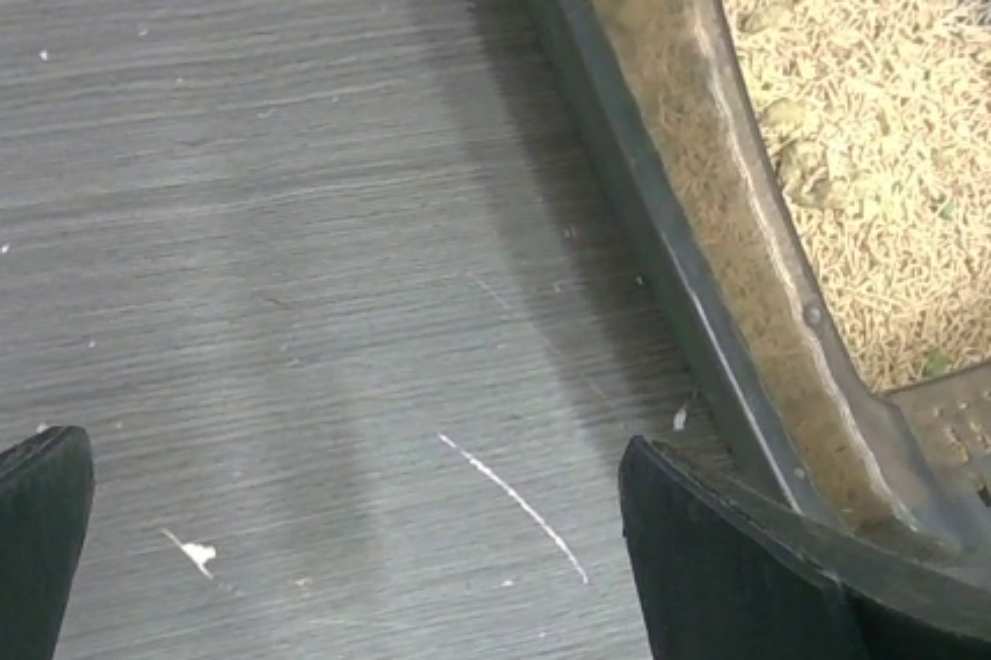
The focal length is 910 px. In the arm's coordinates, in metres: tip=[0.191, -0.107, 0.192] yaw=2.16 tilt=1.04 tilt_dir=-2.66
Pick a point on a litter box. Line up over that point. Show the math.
Litter box: pixel (971, 471)
Spot straight below the gripper: (272, 465)
Offset right in the image ≈ 0.214 m
Offset up in the image ≈ -0.001 m
Image right, in the arm's axes = (cos(yaw), sin(yaw)) = (cos(2.16), sin(2.16)) = (-0.556, 0.831)
Image up, in the arm's axes = (-sin(yaw), cos(yaw)) = (-0.831, -0.556)
Move = offset right × image right + offset up × image up = 0.214 × (-0.556, 0.831) + (-0.001) × (-0.831, -0.556) = (-0.118, 0.178) m
Goal = tip + move = (0.191, -0.107) + (-0.118, 0.178) = (0.073, 0.071) m
Distance to move = √((-0.118)² + 0.178²) = 0.214 m
Lined up before the move (within 0.02 m)? 0.214 ≥ 0.02, so no
